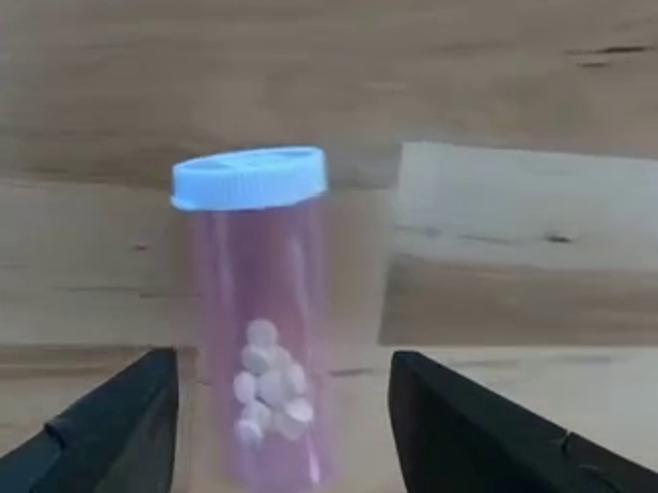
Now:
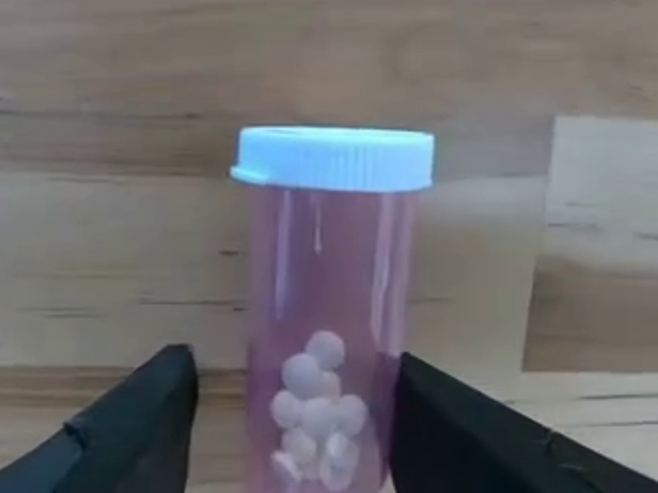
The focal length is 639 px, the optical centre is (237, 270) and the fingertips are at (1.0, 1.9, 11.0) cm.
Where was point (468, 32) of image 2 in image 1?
[332, 74]
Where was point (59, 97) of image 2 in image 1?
out of view
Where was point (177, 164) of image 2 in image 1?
[97, 172]
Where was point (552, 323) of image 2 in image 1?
[401, 305]
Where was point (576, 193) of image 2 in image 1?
[418, 203]
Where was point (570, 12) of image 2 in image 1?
[411, 63]
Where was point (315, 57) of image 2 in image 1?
[211, 90]
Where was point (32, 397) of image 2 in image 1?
out of view
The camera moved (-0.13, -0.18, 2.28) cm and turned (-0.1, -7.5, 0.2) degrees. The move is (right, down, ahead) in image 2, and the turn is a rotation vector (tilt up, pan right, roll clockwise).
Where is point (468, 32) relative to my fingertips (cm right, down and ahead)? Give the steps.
In image 1: (332, 74)
Lens distortion: small
With the camera's turn undone = (332, 74) rotated by (0.1, 7.5, -0.2) degrees = (419, 67)
Shift in x = 419 - 468 = -49 px
Pixels from centre = 419 - 237 = 182 px
Depth = (focal length * move right - pixels from centre * move ahead) / shift = (639 * (-0.13) - 182 * 2.28) / (-49) = (-83.07 - 414.96) / (-49) = -498.03 / (-49) = 10.2 cm
Right of the camera = (x - centre x) * depth / focal length = (468 - 237) * 10.2 / 639 = 3.7 cm
Down from the camera = (y - centre y) * depth / focal length = (32 - 270) * 10.2 / 639 = -3.8 cm
From the fingertips = (right, down, depth) - fingertips = (3.7, -3.8, 10.2) - (1.0, 1.9, 11.0) = (2.7, -5.7, -0.8) cm
Between the fingers? no
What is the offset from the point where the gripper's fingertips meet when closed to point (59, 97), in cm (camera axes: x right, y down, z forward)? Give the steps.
In image 1: out of view, so can't triangulate
Depth ≈ 9.8 cm
Right of the camera = (x - centre x) * depth / focal length = (59 - 237) * 9.8 / 639 = -2.7 cm
Down from the camera = (y - centre y) * depth / focal length = (97 - 270) * 9.8 / 639 = -2.7 cm
From the fingertips = (right, down, depth) - fingertips = (-2.7, -2.7, 9.8) - (1.0, 1.9, 11.0) = (-3.7, -4.6, -1.2) cm
Between the fingers? no
